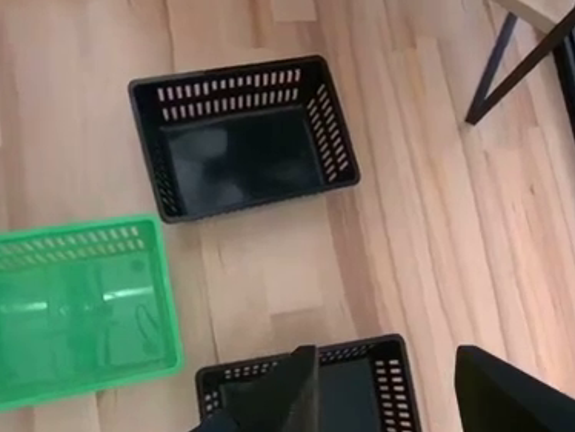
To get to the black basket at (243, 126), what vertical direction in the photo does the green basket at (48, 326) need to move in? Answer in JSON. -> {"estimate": "up"}
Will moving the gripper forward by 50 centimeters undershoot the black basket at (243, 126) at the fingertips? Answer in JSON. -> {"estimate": false}
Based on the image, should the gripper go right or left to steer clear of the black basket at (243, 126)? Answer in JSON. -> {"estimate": "right"}
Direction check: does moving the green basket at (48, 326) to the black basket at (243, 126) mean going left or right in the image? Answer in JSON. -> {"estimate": "right"}
